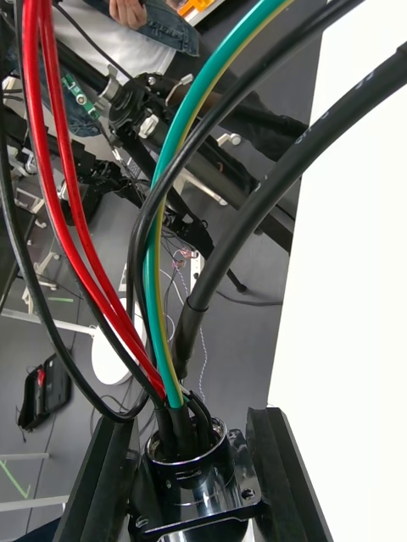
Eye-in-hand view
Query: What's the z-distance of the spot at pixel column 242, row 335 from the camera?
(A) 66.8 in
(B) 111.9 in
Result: A
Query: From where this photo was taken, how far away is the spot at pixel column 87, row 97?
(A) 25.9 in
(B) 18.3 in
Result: A
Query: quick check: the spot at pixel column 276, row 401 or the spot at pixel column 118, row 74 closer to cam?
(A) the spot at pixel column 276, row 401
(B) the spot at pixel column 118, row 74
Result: A
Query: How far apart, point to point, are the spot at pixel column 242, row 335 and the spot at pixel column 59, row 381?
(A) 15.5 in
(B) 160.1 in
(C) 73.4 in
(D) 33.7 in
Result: C
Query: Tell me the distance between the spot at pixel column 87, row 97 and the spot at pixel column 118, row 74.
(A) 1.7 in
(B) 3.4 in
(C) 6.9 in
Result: C
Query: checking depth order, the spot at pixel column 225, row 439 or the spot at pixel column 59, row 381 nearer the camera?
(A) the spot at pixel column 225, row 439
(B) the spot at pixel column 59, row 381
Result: A
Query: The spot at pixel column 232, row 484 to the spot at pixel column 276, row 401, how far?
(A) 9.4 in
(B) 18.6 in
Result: B
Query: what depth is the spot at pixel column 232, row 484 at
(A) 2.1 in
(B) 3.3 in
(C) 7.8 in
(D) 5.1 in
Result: B
